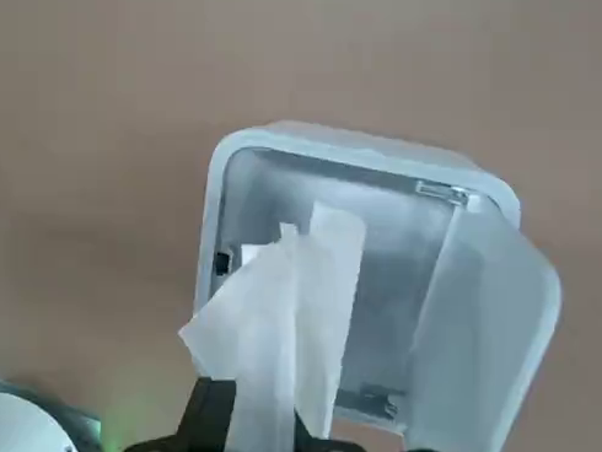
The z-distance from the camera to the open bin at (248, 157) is 0.244 m.
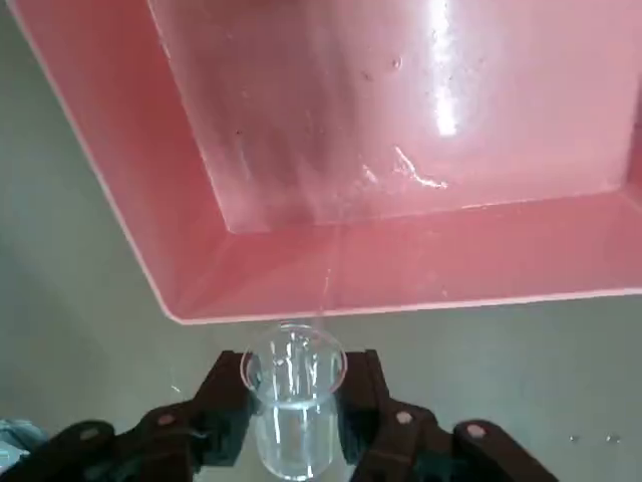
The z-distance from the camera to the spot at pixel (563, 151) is 0.262 m.
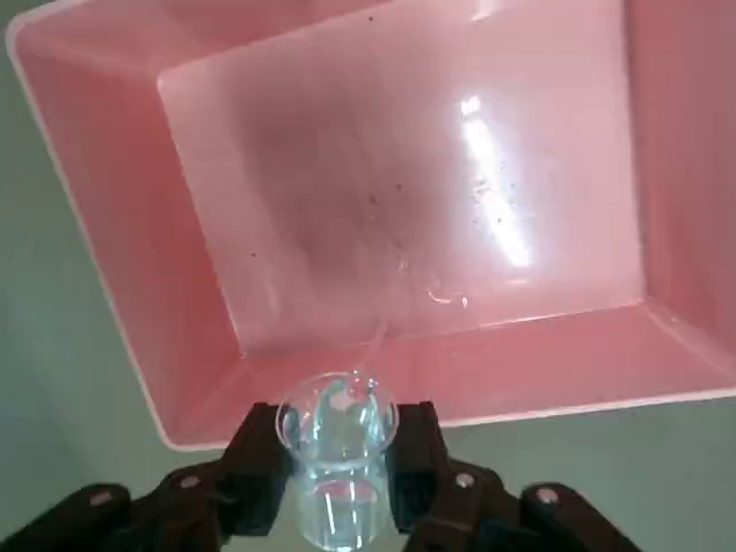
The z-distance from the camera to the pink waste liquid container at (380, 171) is 0.301 m.
